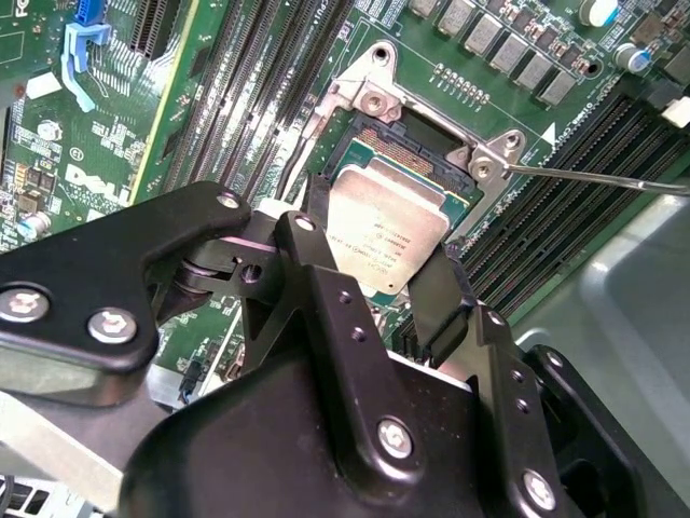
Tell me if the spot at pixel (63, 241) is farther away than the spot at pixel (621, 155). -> nope
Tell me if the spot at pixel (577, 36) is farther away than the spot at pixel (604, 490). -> yep
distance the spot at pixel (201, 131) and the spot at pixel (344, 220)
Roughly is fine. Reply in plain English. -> Roughly 6cm in a straight line.
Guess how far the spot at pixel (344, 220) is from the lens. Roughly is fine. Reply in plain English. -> The camera is 14cm from the spot at pixel (344, 220).
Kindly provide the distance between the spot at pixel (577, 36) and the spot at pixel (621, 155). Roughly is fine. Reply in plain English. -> That's roughly 5cm.
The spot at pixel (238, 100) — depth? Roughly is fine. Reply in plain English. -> About 15cm.
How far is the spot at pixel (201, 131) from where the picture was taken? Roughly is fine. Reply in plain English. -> 15cm, roughly.
